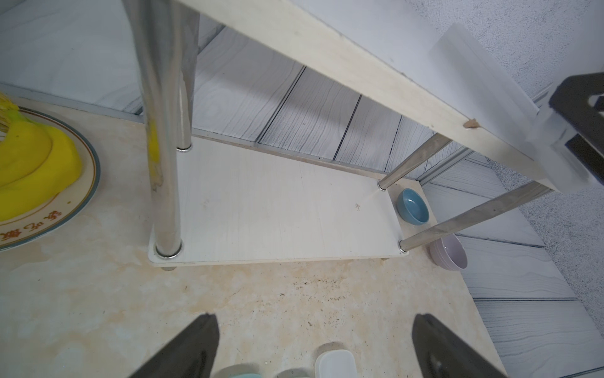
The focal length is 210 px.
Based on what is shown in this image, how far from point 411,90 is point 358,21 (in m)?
0.04

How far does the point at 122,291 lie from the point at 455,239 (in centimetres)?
78.1

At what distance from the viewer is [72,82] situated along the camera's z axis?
330 mm

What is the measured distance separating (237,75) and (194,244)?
28.7 cm

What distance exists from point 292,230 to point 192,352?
289mm

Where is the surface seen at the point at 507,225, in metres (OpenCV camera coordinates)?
(0.599, 0.067, 0.637)

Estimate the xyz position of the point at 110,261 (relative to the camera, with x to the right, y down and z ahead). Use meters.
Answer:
(-0.263, 0.074, 0.278)

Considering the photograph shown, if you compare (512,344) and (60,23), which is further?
(512,344)

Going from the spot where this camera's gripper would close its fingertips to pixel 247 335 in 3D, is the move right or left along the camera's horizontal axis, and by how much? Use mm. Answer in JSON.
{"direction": "left", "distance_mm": 94}

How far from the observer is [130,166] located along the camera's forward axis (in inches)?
13.35

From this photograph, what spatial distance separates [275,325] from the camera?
13.56 inches

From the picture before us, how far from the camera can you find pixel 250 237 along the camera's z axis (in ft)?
1.05

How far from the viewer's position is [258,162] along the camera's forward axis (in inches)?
15.41

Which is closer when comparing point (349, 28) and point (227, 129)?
point (349, 28)

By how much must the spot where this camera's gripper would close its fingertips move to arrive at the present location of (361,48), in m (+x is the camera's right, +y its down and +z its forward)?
(0.021, -0.107, -0.011)

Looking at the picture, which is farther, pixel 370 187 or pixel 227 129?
pixel 370 187

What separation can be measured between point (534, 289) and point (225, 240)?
31.93 inches

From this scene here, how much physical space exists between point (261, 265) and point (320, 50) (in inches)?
13.68

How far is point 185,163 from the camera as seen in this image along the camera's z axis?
32.0 cm

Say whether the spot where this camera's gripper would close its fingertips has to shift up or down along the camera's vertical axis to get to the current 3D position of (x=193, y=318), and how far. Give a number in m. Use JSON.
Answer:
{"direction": "down", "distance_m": 0.104}

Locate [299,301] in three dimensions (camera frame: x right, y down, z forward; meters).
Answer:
(-0.019, 0.170, 0.381)

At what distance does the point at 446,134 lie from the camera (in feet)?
0.45

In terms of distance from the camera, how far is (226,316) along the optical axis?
0.32 metres

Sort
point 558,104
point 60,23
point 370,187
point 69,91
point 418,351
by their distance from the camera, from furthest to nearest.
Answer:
1. point 370,187
2. point 69,91
3. point 60,23
4. point 558,104
5. point 418,351

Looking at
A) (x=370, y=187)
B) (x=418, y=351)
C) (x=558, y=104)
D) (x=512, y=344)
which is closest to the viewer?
(x=418, y=351)

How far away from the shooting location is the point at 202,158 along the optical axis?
1.110ft

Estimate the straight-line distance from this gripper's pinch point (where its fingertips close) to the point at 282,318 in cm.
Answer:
29.6
